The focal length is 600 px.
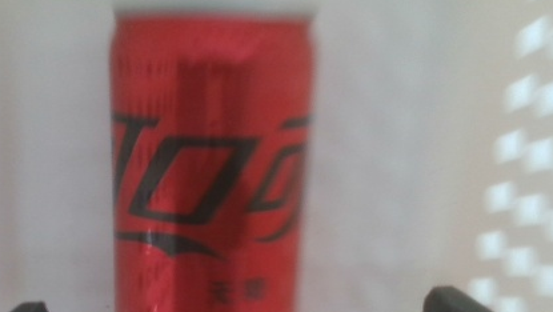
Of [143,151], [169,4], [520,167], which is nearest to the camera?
[143,151]

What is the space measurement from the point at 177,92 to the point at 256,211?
0.04 metres

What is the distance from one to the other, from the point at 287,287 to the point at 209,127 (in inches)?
2.25

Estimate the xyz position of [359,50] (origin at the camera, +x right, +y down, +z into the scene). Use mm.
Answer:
(25, -33, 192)

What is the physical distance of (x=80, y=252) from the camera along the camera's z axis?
189mm

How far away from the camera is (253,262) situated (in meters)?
0.17

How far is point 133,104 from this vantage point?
0.523 feet

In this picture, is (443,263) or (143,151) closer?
(143,151)

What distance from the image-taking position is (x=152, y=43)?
15.6 centimetres

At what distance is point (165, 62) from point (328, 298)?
0.10 m

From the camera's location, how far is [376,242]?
0.661ft

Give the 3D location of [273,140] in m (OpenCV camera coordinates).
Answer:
(-0.001, -0.004, 0.168)

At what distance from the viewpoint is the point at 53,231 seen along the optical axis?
0.19 metres

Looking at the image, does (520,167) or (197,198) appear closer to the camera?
(197,198)

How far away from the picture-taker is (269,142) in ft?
0.55

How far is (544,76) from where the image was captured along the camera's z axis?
0.650 feet

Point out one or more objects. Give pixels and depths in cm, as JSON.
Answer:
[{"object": "slim red soda can", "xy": [211, 202], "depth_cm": 16.2}]

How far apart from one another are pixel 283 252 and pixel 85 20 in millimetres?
92
